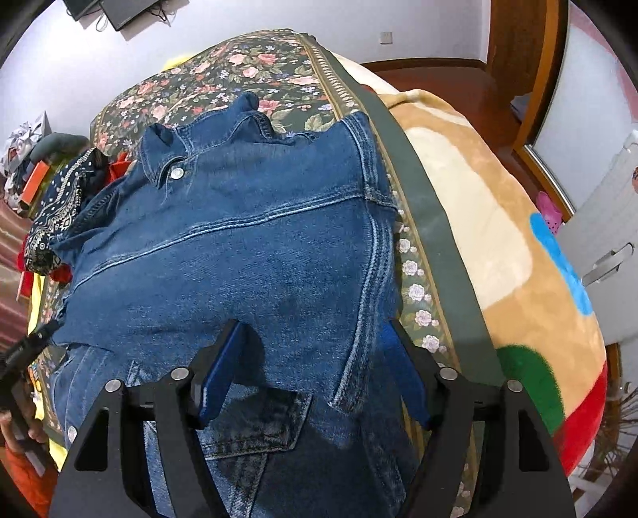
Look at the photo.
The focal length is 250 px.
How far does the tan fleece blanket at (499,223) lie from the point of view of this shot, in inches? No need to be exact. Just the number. 6
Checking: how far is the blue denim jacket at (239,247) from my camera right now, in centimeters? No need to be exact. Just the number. 14
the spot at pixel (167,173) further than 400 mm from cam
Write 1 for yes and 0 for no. 0
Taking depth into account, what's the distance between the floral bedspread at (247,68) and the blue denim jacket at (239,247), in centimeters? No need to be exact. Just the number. 52
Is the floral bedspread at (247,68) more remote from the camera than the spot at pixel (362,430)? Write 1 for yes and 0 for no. 1
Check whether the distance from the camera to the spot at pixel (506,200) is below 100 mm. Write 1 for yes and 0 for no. 0
